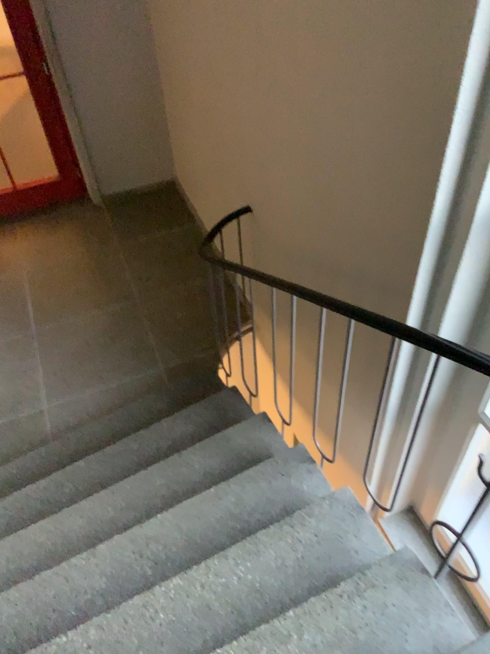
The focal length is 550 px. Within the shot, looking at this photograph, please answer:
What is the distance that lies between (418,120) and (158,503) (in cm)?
178

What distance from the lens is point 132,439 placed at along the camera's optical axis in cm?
280

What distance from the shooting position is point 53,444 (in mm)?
2986

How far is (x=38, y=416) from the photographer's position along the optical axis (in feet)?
10.6

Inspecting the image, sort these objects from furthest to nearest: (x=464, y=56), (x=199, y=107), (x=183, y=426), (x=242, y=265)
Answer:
(x=199, y=107), (x=242, y=265), (x=183, y=426), (x=464, y=56)

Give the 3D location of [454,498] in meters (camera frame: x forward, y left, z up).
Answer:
(2.56, -0.99, -0.83)

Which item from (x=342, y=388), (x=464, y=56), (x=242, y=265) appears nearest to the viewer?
(x=464, y=56)

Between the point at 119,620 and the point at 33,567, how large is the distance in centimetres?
58

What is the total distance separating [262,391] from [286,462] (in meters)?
0.42

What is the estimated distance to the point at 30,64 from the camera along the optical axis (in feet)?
13.1

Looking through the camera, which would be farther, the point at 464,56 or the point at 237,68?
the point at 237,68

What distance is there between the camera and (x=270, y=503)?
215 centimetres

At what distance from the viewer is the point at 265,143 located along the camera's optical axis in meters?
2.49

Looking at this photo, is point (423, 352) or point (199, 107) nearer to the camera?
point (423, 352)

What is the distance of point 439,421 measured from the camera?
2.14 metres

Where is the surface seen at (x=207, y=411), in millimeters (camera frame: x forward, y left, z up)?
(2908, 198, -485)

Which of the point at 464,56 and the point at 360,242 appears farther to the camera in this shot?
the point at 360,242

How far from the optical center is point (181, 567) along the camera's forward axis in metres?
2.01

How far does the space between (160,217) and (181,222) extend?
0.19 m

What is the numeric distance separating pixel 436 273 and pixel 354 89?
599 mm

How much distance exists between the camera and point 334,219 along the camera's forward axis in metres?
2.05

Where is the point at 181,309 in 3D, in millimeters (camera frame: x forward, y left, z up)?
(3791, 435, 76)

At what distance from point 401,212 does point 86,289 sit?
2903mm
